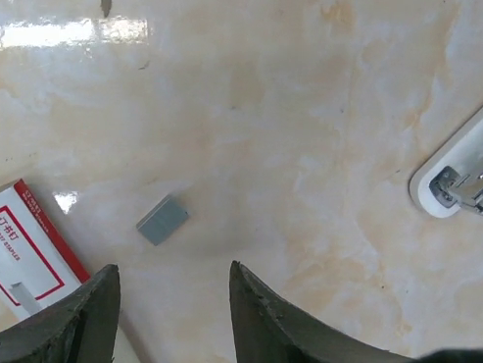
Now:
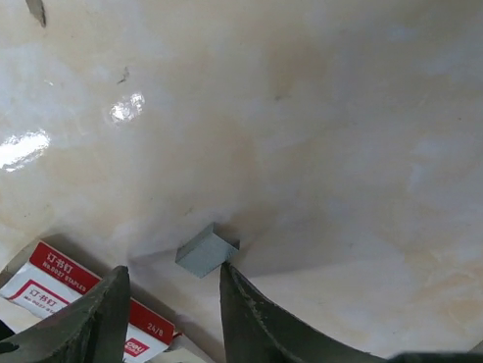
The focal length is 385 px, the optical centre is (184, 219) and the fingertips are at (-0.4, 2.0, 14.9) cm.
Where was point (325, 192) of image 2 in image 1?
[248, 182]
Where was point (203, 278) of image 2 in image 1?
[157, 246]
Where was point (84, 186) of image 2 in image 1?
[77, 142]
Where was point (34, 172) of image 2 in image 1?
[39, 119]
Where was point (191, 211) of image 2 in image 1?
[154, 181]
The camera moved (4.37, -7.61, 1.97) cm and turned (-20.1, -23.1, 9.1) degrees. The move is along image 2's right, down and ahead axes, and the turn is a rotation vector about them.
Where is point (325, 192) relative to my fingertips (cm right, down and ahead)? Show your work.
Same point in image 1: (248, 182)
Lens distortion: small
Without the rotation = (248, 182) rotated by (20.1, 23.1, -9.1) degrees = (429, -16)
Parallax in y = -16 - 192 = -208 px
Pixels from centre = -16 - 219 = -235 px
Depth = (focal length * move down - pixels from centre * move ahead) / parallax = (385 * (-7.61) - (-235) * 1.97) / (-208) = (-2929.85 - (-462.95)) / (-208) = -2466.9 / (-208) = 11.9 cm
Right of the camera = (x - centre x) * depth / focal length = (325 - 184) * 11.9 / 385 = 4.4 cm
Down from the camera = (y - centre y) * depth / focal length = (192 - 219) * 11.9 / 385 = -0.8 cm
Offset = (right, down, depth) - fingertips = (4.4, -0.8, 11.9) - (-0.4, 2.0, 14.9) = (4.8, -2.8, -3.0) cm
Between the fingers? no
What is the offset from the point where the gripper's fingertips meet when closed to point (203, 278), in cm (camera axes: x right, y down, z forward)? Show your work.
Same point in image 1: (157, 246)
Lens distortion: small
Without the rotation = (157, 246) rotated by (20.1, 23.1, -9.1) degrees = (314, 95)
Parallax in y = 95 - 278 = -183 px
Pixels from centre = 95 - 219 = -124 px
Depth = (focal length * move down - pixels from centre * move ahead) / parallax = (385 * (-7.61) - (-124) * 1.97) / (-183) = (-2929.85 - (-244.28)) / (-183) = -2685.57 / (-183) = 14.7 cm
Right of the camera = (x - centre x) * depth / focal length = (203 - 184) * 14.7 / 385 = 0.7 cm
Down from the camera = (y - centre y) * depth / focal length = (278 - 219) * 14.7 / 385 = 2.3 cm
Offset = (right, down, depth) - fingertips = (0.7, 2.3, 14.7) - (-0.4, 2.0, 14.9) = (1.1, 0.3, -0.2) cm
Between the fingers? yes
